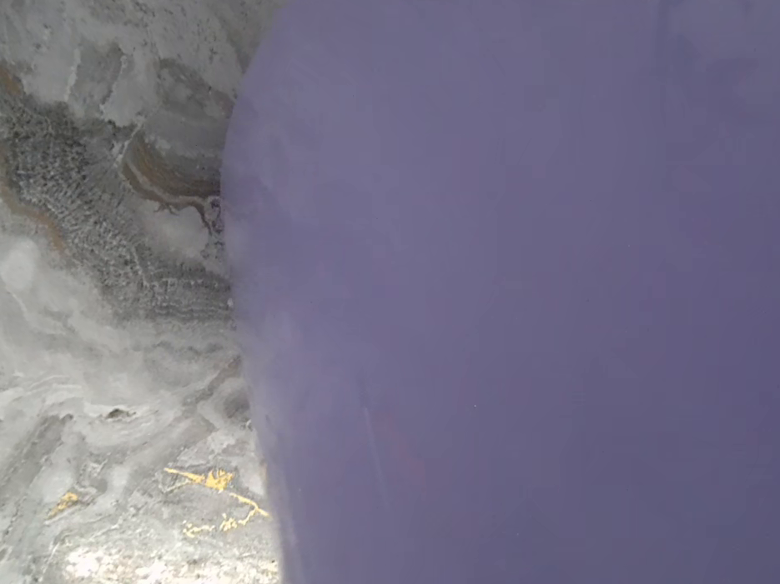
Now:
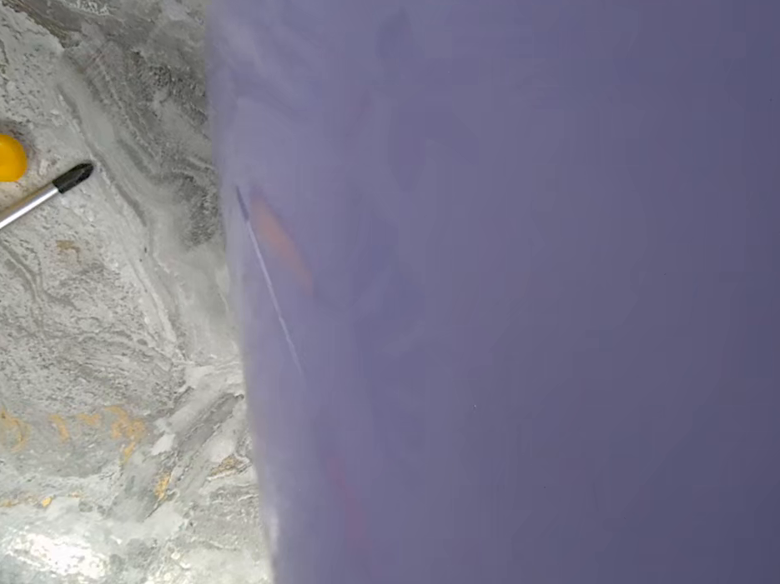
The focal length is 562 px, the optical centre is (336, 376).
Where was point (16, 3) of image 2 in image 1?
out of view
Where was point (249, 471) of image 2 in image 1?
[101, 503]
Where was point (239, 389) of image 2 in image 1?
[65, 409]
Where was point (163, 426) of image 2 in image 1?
out of view
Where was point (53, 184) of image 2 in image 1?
out of view
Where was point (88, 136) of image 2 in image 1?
out of view
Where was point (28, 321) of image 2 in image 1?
out of view
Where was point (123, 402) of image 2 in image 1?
out of view
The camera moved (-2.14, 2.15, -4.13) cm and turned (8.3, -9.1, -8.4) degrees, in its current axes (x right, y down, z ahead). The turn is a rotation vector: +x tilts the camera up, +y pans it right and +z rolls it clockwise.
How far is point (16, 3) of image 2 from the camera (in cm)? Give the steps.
Match in image 1: out of view, so can't triangulate
Depth ≈ 20.4 cm
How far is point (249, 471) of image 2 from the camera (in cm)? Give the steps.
Match in image 1: (101, 503)
Lens distortion: small
Corrected for the turn = (101, 503) rotated by (-8.3, 9.1, 8.4) degrees = (172, 553)
Shift in y = 553 − 471 = 82 px
Pixels from centre = 553 − 376 = 177 px
Depth = (focal length × move down − pixels from centre × move ahead) / shift = (562 × 2.15 − 177 × (-4.13)) / 82 = (1208.3 − (-731.01)) / 82 = 1939.31 / 82 = 23.7 cm
